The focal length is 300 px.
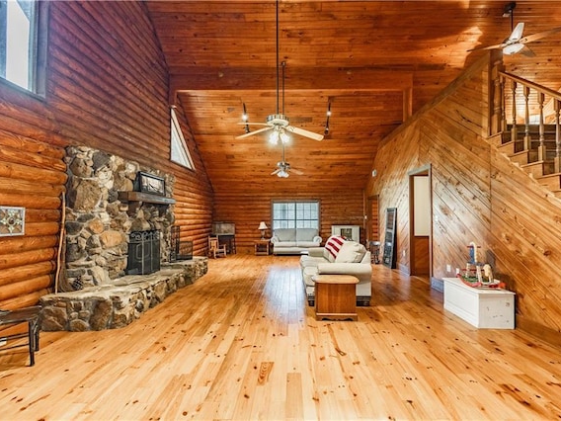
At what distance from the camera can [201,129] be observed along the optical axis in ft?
27.8

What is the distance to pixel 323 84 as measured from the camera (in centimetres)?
677

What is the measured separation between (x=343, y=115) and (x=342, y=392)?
710cm

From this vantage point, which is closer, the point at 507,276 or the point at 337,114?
the point at 507,276

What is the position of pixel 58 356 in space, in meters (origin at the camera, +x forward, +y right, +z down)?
(2.78, -2.01, 1.33)

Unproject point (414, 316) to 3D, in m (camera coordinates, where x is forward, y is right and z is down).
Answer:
(3.72, 1.70, 1.35)

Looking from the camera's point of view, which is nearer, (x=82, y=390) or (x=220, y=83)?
(x=82, y=390)

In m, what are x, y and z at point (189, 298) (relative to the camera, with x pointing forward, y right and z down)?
(4.68, -1.41, 1.38)

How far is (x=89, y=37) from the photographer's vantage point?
163 inches

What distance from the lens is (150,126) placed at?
19.7 ft

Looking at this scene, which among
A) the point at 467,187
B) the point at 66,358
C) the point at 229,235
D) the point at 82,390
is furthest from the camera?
the point at 229,235

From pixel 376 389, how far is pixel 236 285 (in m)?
3.82

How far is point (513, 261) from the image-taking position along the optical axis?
3.36 metres

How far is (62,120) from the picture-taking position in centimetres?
369

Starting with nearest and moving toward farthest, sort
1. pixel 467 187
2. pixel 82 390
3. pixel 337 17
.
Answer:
pixel 82 390
pixel 467 187
pixel 337 17

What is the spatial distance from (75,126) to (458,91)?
17.7 ft

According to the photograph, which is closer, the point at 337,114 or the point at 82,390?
the point at 82,390

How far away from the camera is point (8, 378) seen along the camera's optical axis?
2.40m

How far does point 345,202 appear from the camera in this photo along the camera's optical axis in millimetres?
10891

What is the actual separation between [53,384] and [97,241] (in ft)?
6.81

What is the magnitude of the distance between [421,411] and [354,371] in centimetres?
60

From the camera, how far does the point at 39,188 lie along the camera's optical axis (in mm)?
3340

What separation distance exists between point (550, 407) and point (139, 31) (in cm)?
725
